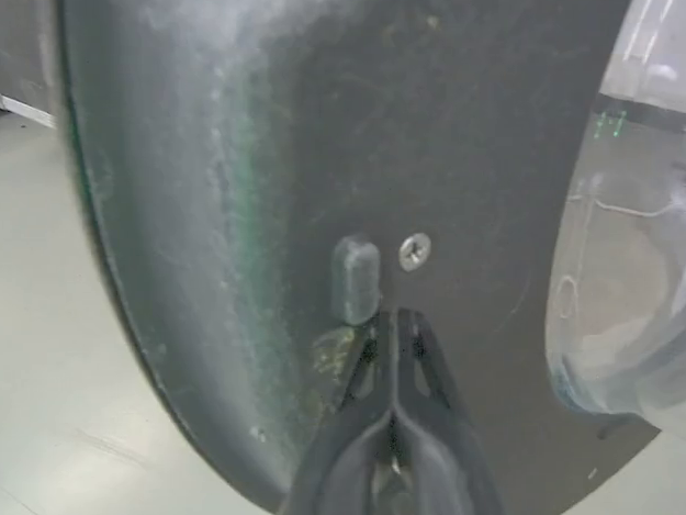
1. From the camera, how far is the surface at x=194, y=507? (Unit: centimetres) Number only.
65.4
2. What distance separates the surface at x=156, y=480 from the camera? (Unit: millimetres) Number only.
698
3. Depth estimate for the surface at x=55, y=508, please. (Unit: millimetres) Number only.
704
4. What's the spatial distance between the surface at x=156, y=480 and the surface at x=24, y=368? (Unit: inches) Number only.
13.1
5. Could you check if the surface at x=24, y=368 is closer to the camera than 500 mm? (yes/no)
no
